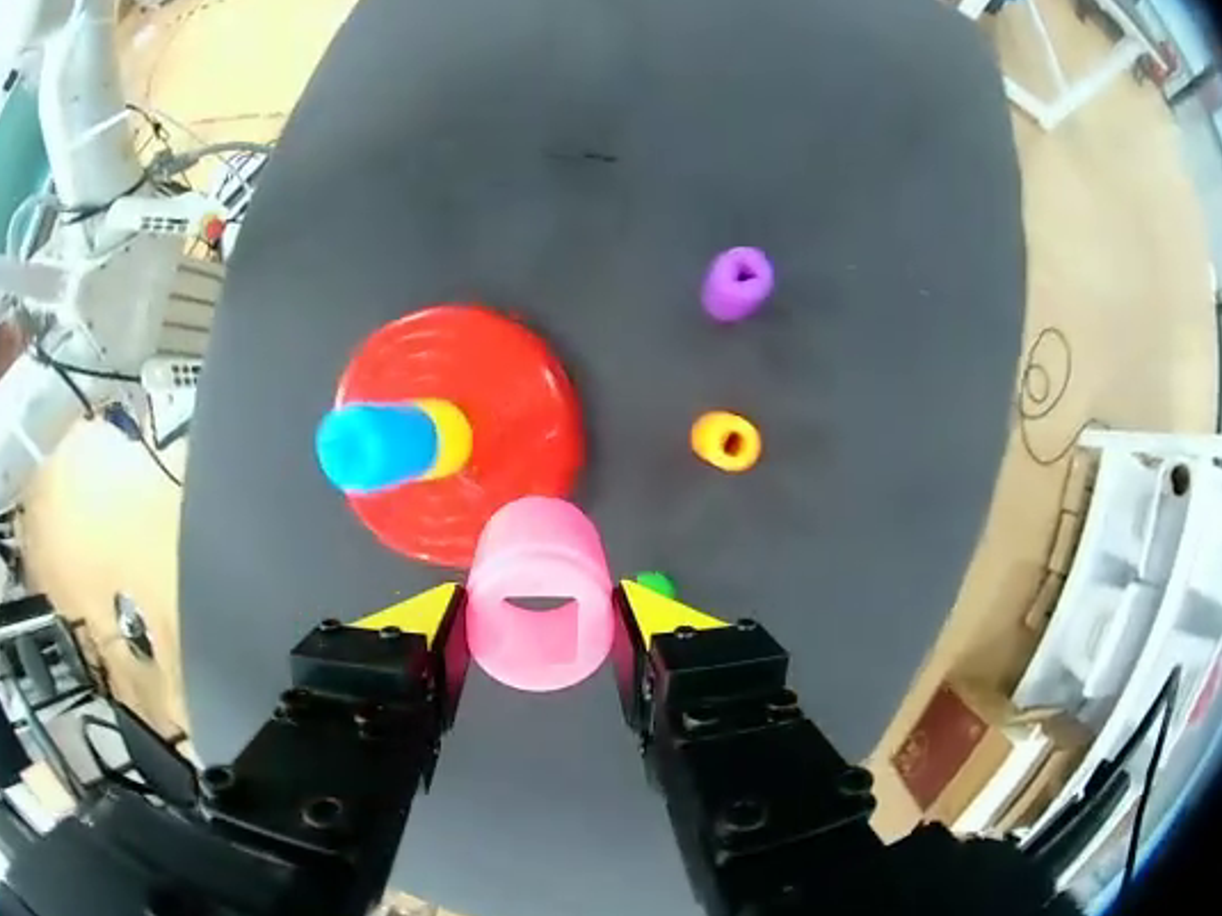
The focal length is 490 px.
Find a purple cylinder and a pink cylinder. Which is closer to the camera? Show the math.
Purple cylinder: pixel (743, 279), depth ≈ 24.8 cm
Pink cylinder: pixel (540, 549), depth ≈ 11.2 cm
Compare the depths: 11.2 < 24.8
Closer to the camera: pink cylinder
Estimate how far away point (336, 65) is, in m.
0.348
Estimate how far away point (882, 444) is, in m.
0.265
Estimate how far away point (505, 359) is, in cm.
28.7
